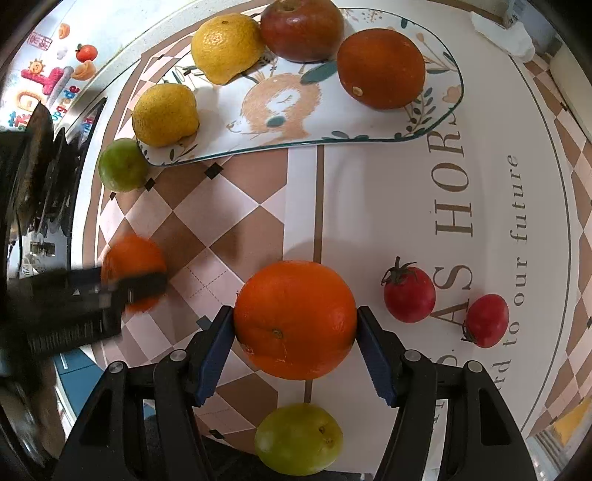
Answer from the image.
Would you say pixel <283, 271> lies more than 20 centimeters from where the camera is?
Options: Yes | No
No

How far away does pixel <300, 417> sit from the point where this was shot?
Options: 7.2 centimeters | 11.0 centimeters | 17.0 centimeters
11.0 centimeters

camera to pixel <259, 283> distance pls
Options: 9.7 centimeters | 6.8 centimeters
9.7 centimeters

